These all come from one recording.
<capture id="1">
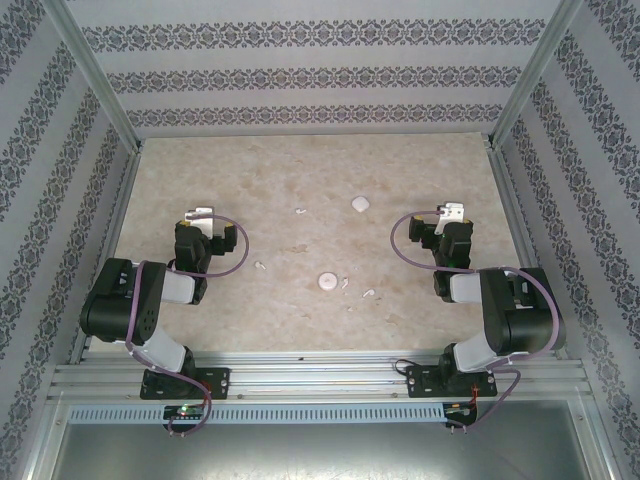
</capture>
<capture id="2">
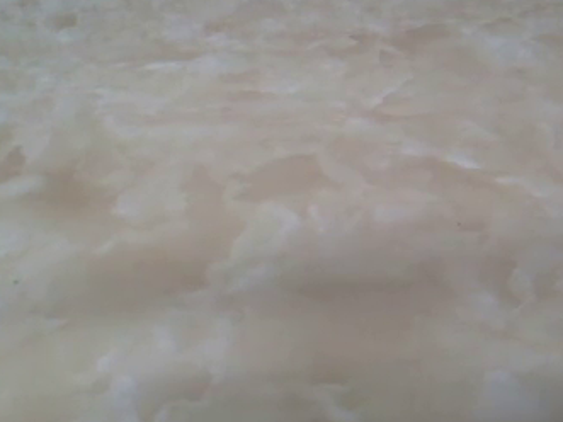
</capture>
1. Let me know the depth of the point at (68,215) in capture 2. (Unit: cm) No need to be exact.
27 centimeters.
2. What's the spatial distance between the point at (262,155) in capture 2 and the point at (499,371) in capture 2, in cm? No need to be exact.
13 centimeters.
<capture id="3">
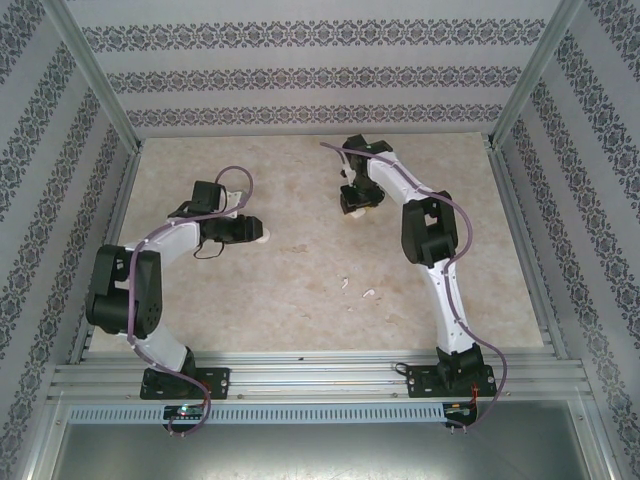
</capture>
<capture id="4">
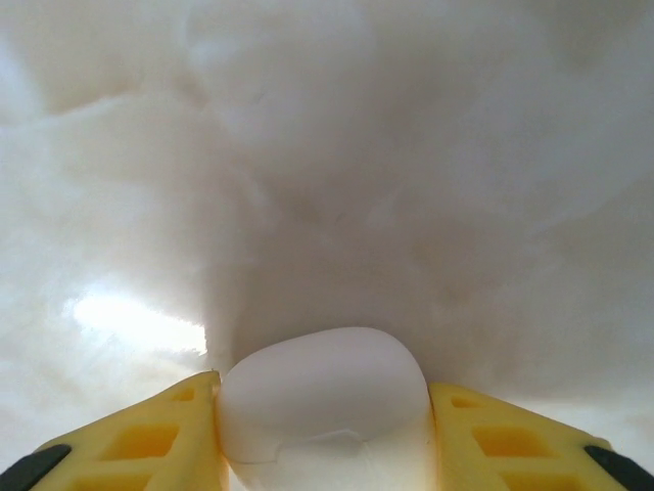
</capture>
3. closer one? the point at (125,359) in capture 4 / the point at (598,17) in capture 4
The point at (598,17) in capture 4.
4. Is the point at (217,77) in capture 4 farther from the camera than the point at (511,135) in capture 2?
Nope.
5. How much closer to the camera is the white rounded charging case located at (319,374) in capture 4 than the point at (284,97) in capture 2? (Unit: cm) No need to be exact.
24 centimeters.
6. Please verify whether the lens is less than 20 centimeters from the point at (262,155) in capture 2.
Nope.
